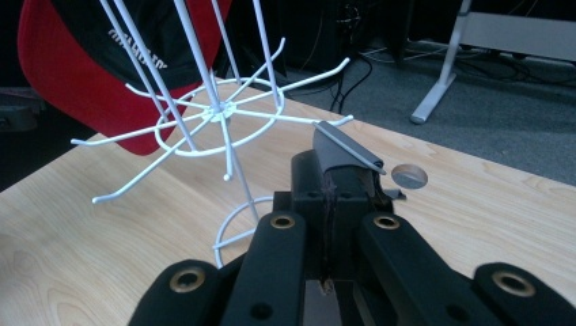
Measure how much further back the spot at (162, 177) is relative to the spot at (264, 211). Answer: around 7 centimetres
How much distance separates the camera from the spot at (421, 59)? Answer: around 184 centimetres
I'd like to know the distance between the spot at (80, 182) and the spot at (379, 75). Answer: around 165 centimetres
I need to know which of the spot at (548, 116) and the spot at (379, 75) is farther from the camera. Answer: the spot at (379, 75)
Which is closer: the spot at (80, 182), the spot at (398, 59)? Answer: the spot at (80, 182)
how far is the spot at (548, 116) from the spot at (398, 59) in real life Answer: around 73 centimetres
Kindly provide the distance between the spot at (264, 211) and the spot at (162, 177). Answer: around 19 centimetres
